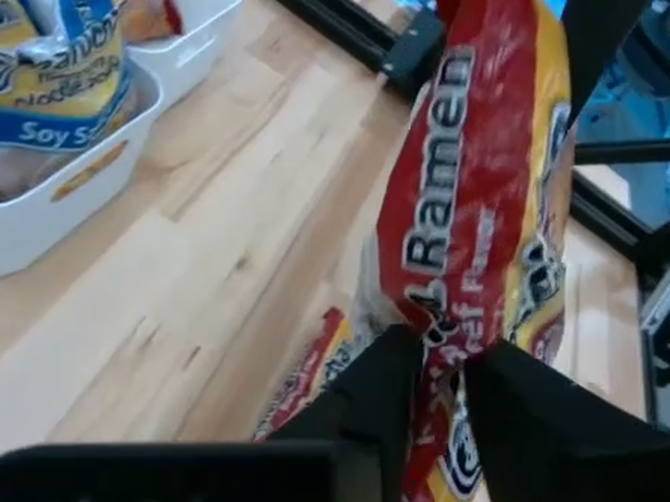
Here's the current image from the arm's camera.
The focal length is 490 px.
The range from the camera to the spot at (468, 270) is 88 millimeters.
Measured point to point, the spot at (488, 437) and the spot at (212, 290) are 287 millimeters apart.
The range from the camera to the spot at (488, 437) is 81 millimeters.
